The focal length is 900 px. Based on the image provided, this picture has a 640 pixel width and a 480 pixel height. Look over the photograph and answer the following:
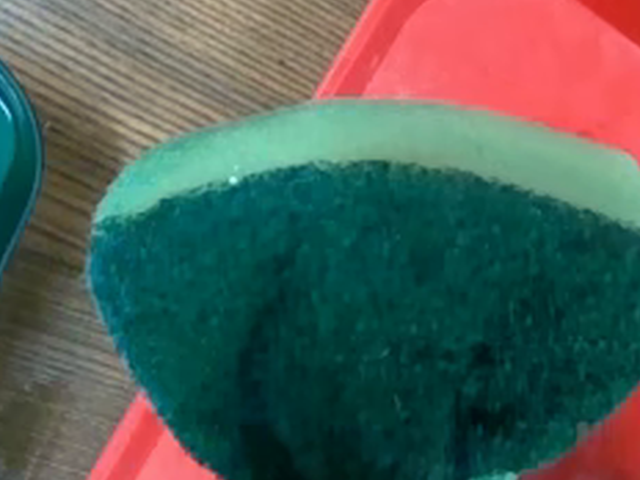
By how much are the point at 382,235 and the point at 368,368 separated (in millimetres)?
13

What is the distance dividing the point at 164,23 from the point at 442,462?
0.540 ft

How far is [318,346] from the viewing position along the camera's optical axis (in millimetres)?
84

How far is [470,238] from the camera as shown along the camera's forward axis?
3.18 inches

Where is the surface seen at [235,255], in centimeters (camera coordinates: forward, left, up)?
(8.3, 0.7, -0.1)

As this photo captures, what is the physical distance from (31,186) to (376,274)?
6.23 inches

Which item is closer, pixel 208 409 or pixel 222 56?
pixel 208 409

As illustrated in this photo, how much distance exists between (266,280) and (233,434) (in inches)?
0.68

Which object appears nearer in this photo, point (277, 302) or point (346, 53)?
point (277, 302)

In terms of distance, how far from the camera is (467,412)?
0.281ft

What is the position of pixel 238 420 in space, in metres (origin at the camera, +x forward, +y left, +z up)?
(0.090, 0.008, -0.018)

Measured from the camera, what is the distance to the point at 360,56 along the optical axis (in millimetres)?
220

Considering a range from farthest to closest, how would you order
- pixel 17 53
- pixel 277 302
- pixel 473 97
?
pixel 473 97 > pixel 17 53 > pixel 277 302

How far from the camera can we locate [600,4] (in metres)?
0.240

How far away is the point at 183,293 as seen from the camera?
0.284 ft

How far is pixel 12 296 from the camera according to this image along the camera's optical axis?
228 millimetres

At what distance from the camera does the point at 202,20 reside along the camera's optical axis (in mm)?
225

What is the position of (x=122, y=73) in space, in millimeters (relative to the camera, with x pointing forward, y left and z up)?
(224, 48, 41)

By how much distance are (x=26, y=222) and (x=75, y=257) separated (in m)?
0.015

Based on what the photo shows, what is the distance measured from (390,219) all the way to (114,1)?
0.530 ft

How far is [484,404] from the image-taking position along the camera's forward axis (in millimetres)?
86

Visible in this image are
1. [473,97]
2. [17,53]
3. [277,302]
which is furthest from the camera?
[473,97]
